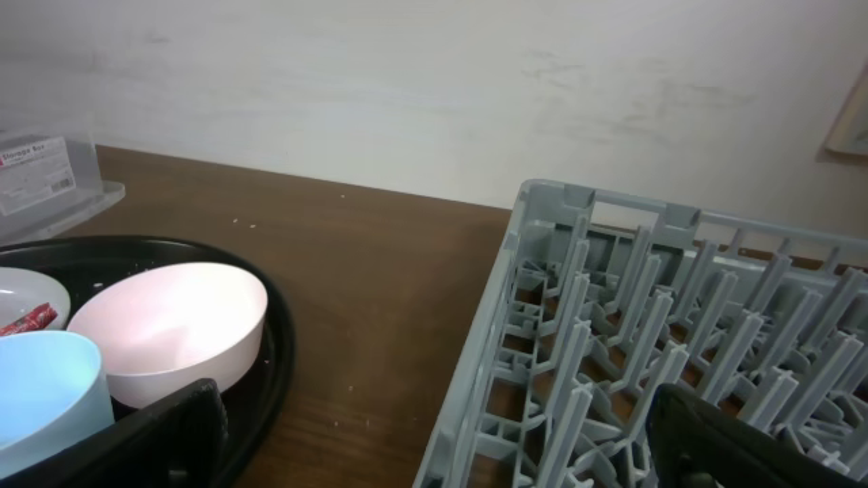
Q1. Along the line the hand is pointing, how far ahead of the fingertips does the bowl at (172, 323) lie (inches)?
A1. approximately 8.0 in

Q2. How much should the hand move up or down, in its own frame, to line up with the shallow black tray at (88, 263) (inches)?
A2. down: 4.6 in

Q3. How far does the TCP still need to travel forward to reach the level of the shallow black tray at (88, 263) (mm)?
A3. approximately 289 mm

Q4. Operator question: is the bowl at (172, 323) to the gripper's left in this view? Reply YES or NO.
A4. YES

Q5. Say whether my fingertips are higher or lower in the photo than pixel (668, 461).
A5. higher

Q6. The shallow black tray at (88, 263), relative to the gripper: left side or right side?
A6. left

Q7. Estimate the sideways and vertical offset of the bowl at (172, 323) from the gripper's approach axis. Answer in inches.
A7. left: 7.8 in, down: 4.9 in

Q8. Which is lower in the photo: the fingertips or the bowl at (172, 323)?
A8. the fingertips

